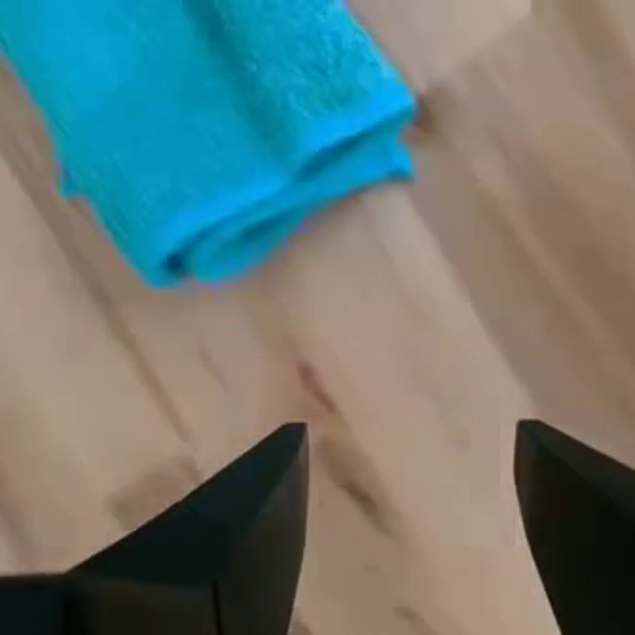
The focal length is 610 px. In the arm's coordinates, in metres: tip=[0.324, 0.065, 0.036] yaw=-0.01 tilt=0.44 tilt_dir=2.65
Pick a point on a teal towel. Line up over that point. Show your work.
Teal towel: pixel (228, 105)
Where the gripper would land: (475, 395)
Offset right in the image ≈ -0.059 m
Offset up in the image ≈ 0.069 m
Image right, in the arm's axes = (cos(yaw), sin(yaw)) = (cos(-0.01), sin(-0.01)) = (1.000, -0.010)
Image up, in the arm's axes = (-sin(yaw), cos(yaw)) = (0.010, 1.000)
Move = offset right · image right + offset up · image up = -0.059 · (1.000, -0.010) + 0.069 · (0.010, 1.000) = (-0.058, 0.070) m
New position = tip + move = (0.324, 0.065) + (-0.058, 0.070) = (0.266, 0.135) m
Distance to move = √((-0.058)² + 0.070²) = 0.091 m
Lined up to begin with (within 0.02 m)? 0.091 ≥ 0.02, so no
